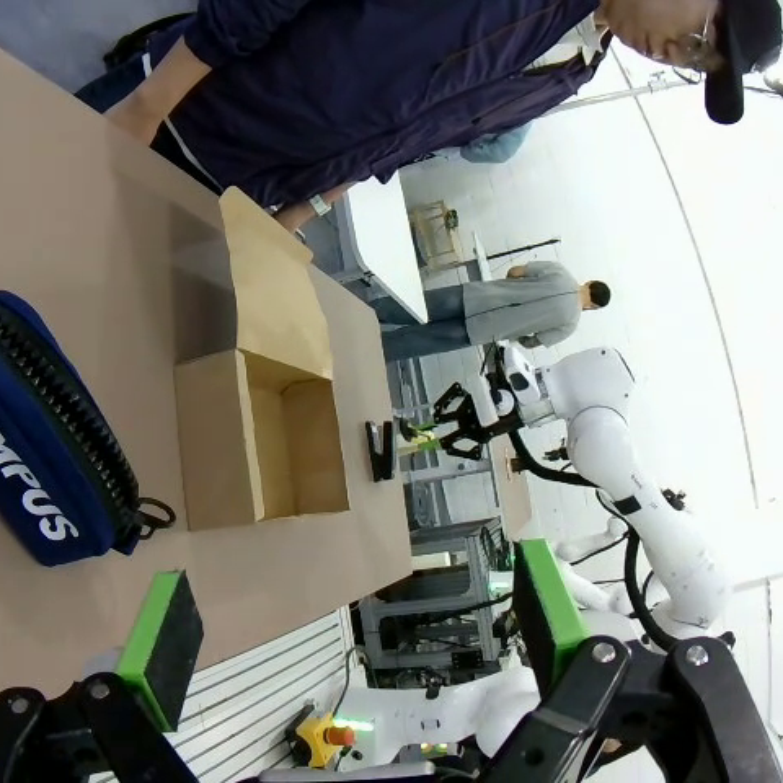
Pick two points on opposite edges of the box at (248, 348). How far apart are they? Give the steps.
Actual size ≈ 41.0 cm
Edge pixels: (229, 191), (269, 518)
Size in the image = √((269 − 229)² + (518 − 191)²) = 329 px
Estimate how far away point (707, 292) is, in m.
3.71
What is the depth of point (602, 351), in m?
0.82
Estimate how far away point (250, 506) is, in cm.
57.2
